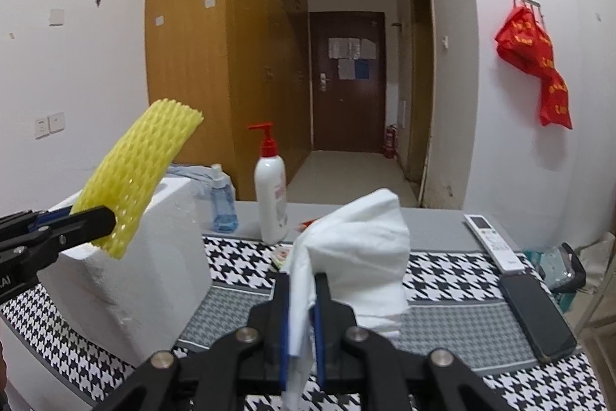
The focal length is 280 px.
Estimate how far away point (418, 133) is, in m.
2.580
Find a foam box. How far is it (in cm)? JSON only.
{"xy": [142, 277], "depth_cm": 23.0}
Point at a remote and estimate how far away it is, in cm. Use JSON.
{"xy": [495, 241], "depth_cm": 40.7}
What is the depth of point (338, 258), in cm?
12.3
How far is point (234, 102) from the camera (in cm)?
146.8
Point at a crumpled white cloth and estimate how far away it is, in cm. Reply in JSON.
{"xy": [359, 259], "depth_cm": 12.6}
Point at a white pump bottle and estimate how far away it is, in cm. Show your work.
Pixel: (271, 205)
Endpoints: (254, 184), (286, 182)
Apparent size = sqrt((286 - 254)^2 + (184 - 182)^2) = 32 px
Real size: about 5.4 cm
Depth = focal length * real size / apparent size = 280 * 5.4 / 32 = 47.2 cm
